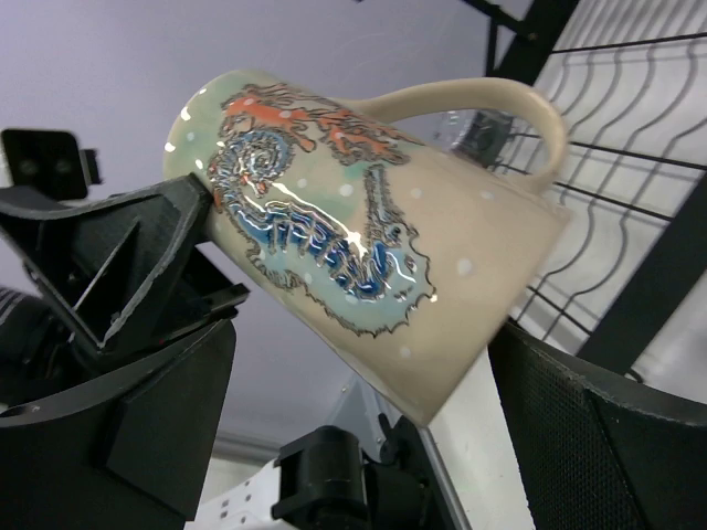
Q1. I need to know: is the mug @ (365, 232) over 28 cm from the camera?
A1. No.

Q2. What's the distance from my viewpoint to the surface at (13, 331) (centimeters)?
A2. It's about 24.2 cm away.

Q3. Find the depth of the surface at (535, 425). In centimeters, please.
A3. Depth: 11.3 cm.

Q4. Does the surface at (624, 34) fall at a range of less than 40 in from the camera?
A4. Yes.

